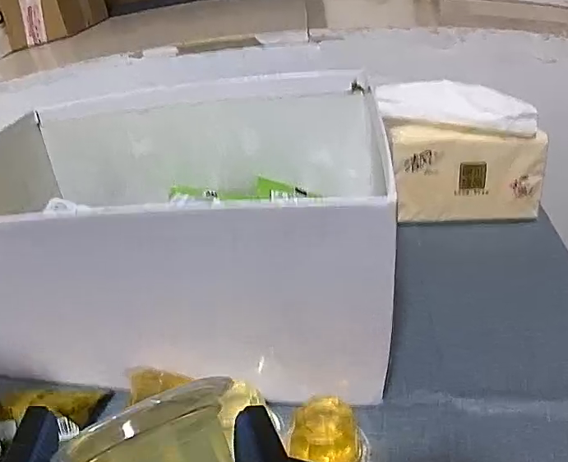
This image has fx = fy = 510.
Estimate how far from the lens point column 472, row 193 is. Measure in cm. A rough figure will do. Somewhere near 39 centimeters.
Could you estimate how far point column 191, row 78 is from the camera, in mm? Looks like 525 millimeters.
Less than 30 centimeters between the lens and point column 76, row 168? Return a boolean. False
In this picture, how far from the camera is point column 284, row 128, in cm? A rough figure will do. Somewhere near 39 centimeters.
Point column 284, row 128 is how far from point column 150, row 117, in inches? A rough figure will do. Just about 4 inches.
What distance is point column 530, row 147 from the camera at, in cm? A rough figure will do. 36 centimeters from the camera.
